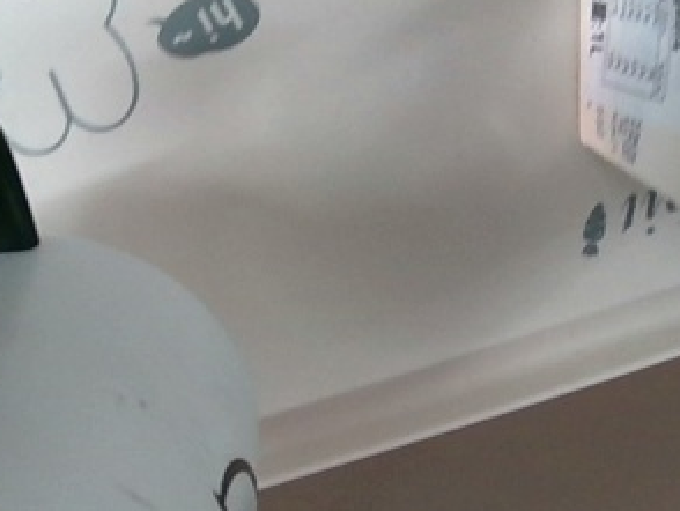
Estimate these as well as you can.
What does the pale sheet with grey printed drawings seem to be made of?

Smooth plastic or vinyl, it seems

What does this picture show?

It shows a close view of a pale printed sheet with a rounded white object at the lower left and part of a white printed package at the upper right.

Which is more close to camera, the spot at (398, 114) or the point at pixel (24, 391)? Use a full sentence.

Measured from the camera, the closer of the spot at (398, 114) and the point at pixel (24, 391) is the point at pixel (24, 391).

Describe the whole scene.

A pale, smooth sheet with grey printed designs, including a dark oval with "hi~" in it shown upside down, covers most of the view and ends at a brown area at the lower right. A rounded white object with a dark curved marking fills the lower left, with a dark green piece just above it at the left edge. At the upper right, part of a white box-like item with dark printing on it rests on the sheet.

